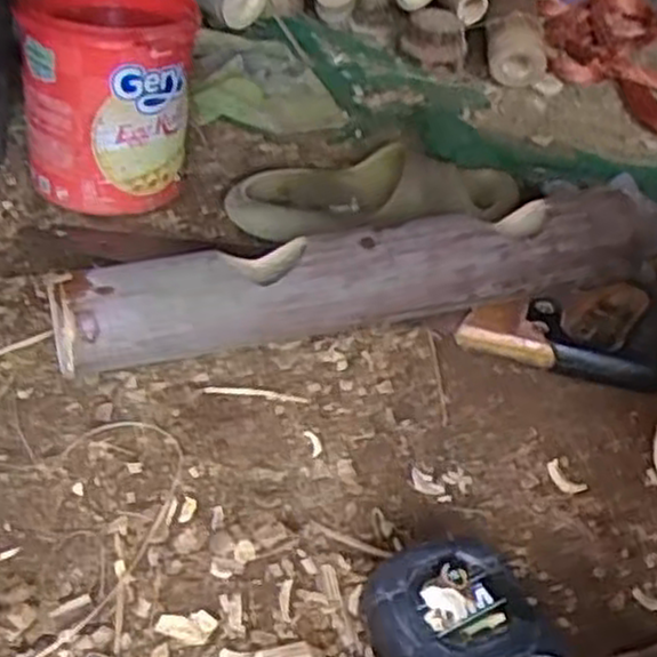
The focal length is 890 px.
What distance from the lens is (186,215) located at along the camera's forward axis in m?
0.73

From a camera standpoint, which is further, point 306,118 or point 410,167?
point 306,118

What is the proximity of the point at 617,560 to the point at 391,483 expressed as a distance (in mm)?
138

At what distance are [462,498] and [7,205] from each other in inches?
17.12

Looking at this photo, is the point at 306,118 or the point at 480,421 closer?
the point at 480,421

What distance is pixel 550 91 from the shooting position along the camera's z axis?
3.420 ft

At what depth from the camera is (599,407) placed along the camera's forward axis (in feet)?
2.04

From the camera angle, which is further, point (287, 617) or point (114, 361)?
point (114, 361)

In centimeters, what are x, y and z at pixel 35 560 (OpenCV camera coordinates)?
(-15.8, 12.6, 47.5)

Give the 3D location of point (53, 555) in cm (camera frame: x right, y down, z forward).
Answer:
(-15.0, 12.4, 47.9)

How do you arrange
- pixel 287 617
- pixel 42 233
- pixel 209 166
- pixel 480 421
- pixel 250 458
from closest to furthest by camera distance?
pixel 287 617
pixel 250 458
pixel 480 421
pixel 42 233
pixel 209 166

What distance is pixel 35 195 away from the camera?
72.1 cm

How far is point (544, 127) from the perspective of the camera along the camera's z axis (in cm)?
99.2

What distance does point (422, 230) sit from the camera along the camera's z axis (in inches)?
24.03

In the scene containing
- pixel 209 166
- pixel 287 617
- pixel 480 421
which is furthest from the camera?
pixel 209 166

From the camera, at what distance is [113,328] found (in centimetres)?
54.7

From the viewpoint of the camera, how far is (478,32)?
3.501ft

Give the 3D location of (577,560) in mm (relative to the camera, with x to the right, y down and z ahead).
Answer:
(144, 134, 520)

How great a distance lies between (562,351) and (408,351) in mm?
108

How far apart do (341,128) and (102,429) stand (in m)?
0.45

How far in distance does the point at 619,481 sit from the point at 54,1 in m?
0.57

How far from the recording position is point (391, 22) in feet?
3.62

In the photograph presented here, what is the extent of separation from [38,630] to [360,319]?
28.5 centimetres
